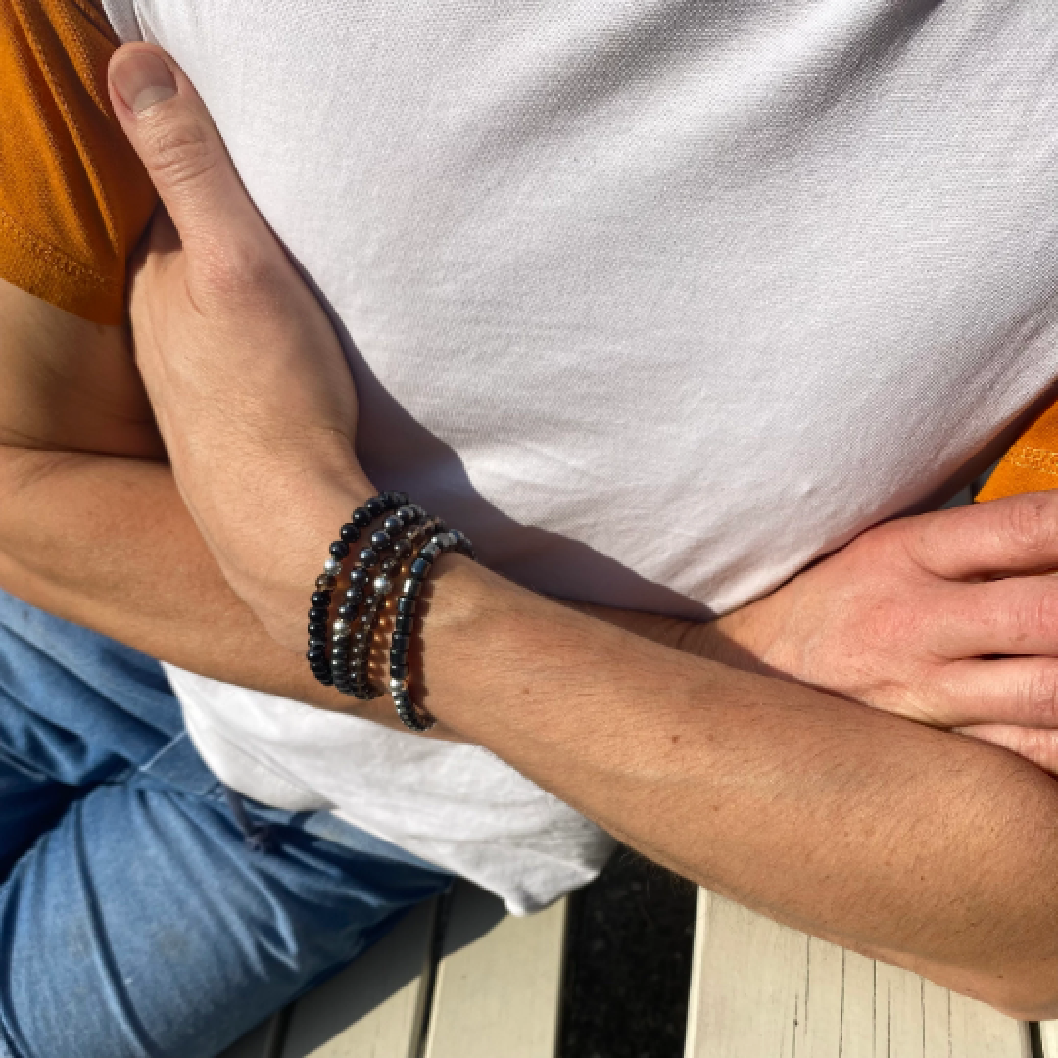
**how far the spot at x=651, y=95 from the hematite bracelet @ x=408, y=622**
About 7 inches.

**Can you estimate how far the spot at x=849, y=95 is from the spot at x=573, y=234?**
About 3 inches.

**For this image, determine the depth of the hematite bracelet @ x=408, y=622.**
About 18 inches.

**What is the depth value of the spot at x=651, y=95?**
About 16 inches.

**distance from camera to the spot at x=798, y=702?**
About 18 inches.

